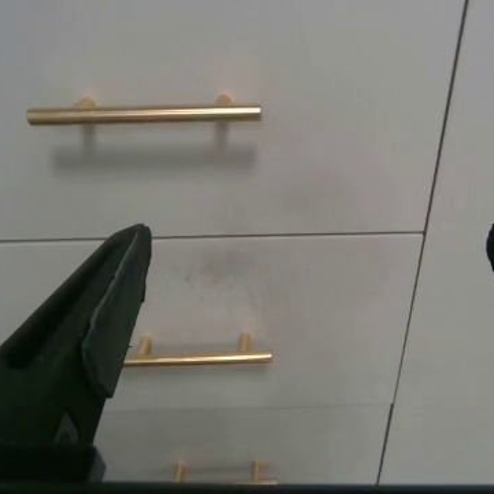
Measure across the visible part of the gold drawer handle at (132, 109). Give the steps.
Real size ~ 14.7 cm
Edges: (28, 112), (261, 107)
Apparent size = sqrt((261 - 28)**2 + (112 - 107)**2) = 233 px
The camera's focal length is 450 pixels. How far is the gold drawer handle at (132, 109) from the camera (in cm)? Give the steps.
Depth = focal length * real size / apparent size = 450 * 14.7 / 233 = 28.4 cm
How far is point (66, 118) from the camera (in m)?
0.28
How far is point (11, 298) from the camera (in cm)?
39.7
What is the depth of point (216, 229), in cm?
36.5
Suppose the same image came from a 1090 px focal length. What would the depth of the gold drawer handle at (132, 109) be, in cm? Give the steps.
Depth = focal length * real size / apparent size = 1090 * 14.7 / 233 = 68.8 cm
